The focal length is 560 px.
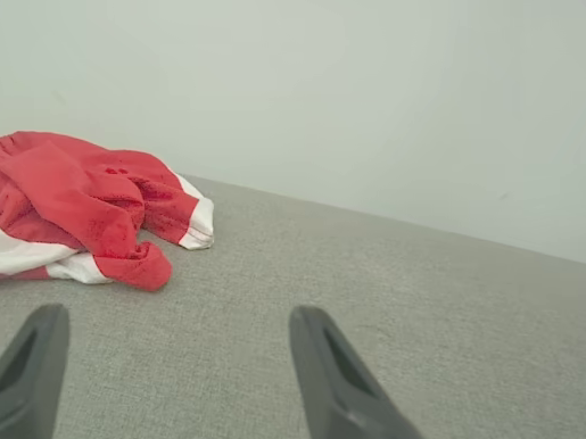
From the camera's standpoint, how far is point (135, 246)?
0.32 metres

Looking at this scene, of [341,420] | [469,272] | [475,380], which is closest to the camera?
[341,420]

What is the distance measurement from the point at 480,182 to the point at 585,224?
0.14m

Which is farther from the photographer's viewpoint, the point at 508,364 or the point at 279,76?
the point at 279,76

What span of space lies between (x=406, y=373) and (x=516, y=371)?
0.227 ft

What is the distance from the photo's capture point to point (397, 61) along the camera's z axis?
68.7 centimetres

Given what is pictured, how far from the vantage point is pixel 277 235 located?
0.43 metres

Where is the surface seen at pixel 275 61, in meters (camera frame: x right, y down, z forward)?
(-0.023, -0.183, 0.685)

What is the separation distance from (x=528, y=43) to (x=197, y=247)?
0.48 metres

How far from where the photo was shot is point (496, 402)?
1.002 ft

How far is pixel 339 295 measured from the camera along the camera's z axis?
14.30 inches

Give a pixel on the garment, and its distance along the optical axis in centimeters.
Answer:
[34,207], 31.9 centimeters

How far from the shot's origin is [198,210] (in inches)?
15.30

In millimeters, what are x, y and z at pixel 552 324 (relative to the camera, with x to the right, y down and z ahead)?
(167, 71, 396)

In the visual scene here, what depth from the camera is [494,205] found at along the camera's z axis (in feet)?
2.44

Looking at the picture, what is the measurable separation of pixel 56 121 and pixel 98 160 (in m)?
0.29

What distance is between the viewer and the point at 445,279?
42.3 centimetres

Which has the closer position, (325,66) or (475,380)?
(475,380)
